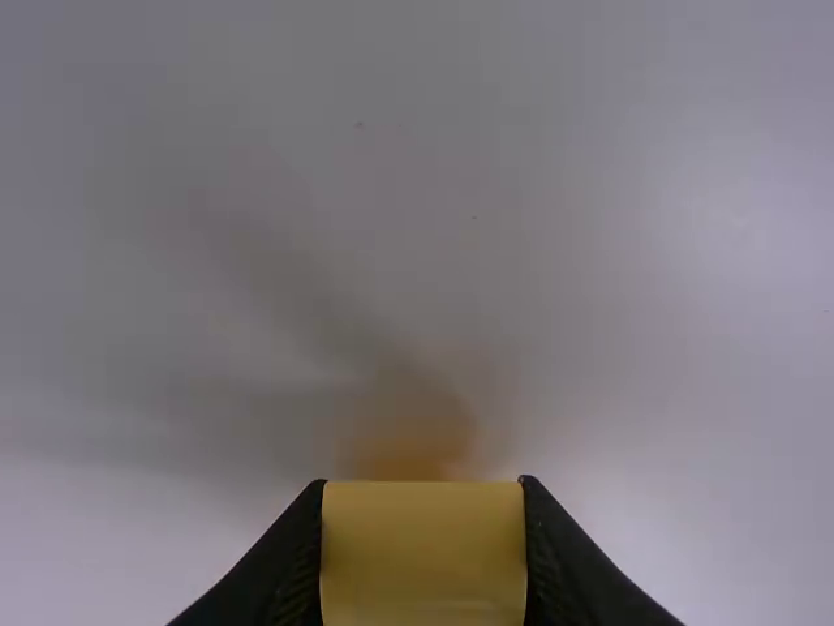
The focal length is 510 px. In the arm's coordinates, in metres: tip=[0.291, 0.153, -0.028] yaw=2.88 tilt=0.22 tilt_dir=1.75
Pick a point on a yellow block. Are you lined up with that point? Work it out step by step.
Yellow block: pixel (415, 553)
Going straight down, the gripper lands at: (422, 506)
Gap right in the picture ≈ -0.003 m
Gap up in the picture ≈ 0.007 m, after correcting for the viewing angle (in raw pixels, the point is below the landing spot)
Picture right, in the arm's axes = (cos(yaw), sin(yaw)) = (cos(2.88), sin(2.88)) = (-0.966, 0.259)
Picture up, in the arm's axes = (-sin(yaw), cos(yaw)) = (-0.259, -0.966)
Move = gap right × picture right + gap up × picture up = -0.003 × (-0.966, 0.259) + 0.007 × (-0.259, -0.966) = (0.001, -0.008) m
New position = tip + move = (0.291, 0.153) + (0.001, -0.008) = (0.292, 0.145) m
Distance to move = √(0.001² + (-0.008)²) = 0.008 m
Lined up (within 0.02 m)? 0.008 < 0.02, so yes
